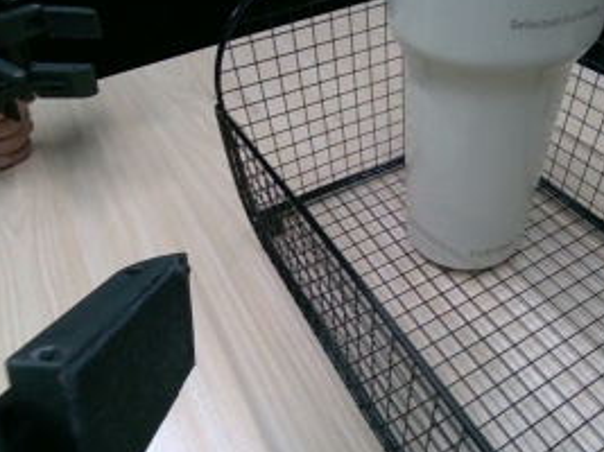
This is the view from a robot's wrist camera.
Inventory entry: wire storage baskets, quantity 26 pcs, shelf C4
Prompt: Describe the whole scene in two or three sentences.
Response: A black wire mesh basket sits on a pale wood-grain tabletop, holding a white tumbler with small lettering on it. A dark gripper finger reaches in from the lower left, and other black gripper-like parts appear at the upper left. The background beyond the table is dark.

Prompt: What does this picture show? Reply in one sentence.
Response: A white tumbler stands inside a black wire basket on a light wood-grain table, with black gripper parts in view.

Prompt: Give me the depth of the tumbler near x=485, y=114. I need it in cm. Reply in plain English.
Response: Roughly 22.1cm from the viewpoint.

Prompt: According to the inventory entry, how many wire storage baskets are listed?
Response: 26 pcs

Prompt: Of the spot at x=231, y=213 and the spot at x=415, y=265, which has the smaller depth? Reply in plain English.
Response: The nearer one is the spot at x=415, y=265.

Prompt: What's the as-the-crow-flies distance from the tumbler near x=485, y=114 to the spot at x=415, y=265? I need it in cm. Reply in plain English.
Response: Just about 12.5cm.

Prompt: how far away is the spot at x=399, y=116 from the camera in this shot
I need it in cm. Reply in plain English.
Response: Somewhere near 45.0cm.

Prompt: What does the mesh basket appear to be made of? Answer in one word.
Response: Metal

